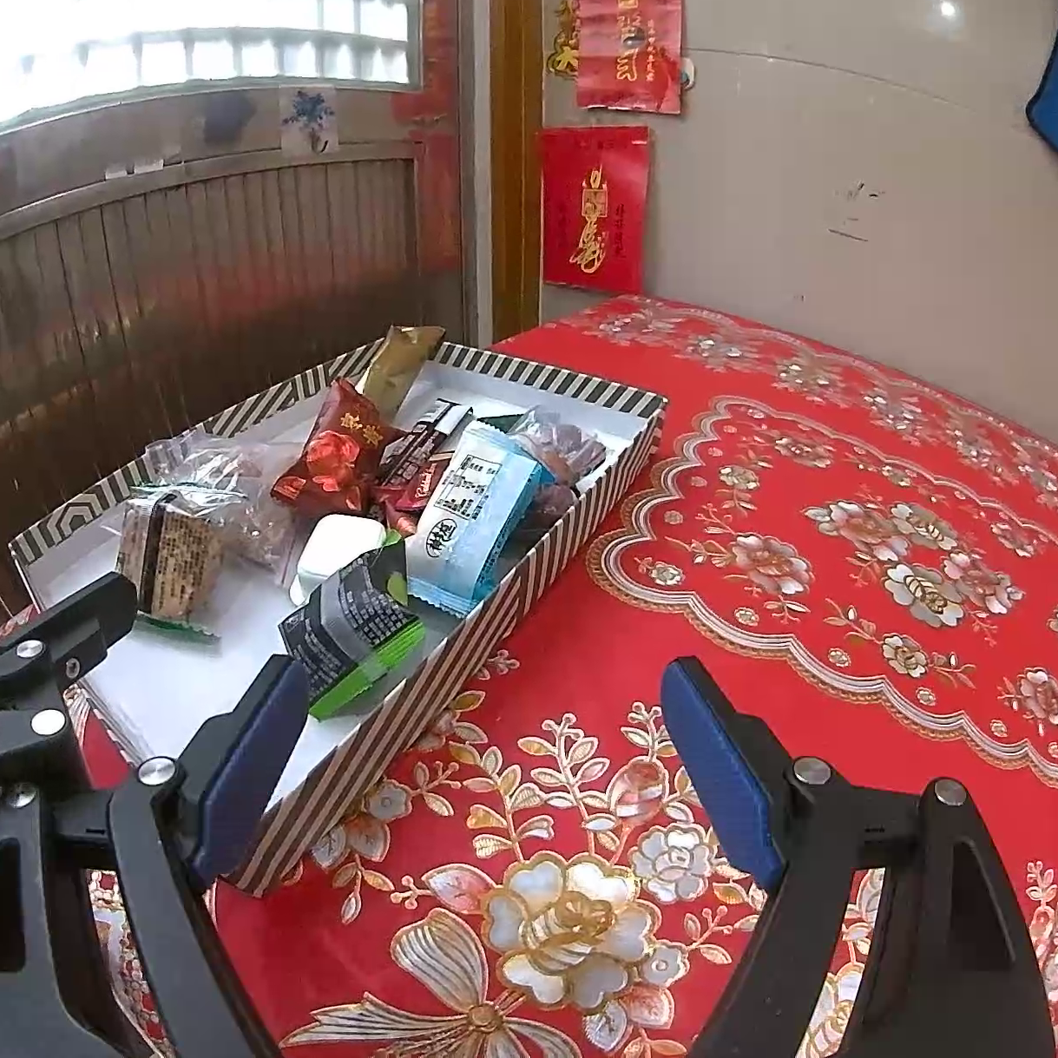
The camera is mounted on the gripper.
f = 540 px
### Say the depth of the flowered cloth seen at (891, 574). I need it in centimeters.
Its depth is about 23.4 centimeters.

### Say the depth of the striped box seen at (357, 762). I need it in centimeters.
Its depth is about 14.3 centimeters.

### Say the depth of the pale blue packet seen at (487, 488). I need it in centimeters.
Its depth is about 21.7 centimeters.

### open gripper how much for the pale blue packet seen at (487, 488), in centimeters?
Something like 3.4 centimeters.

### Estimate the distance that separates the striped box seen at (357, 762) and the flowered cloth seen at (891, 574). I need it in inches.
Around 11.2 inches, point to point.

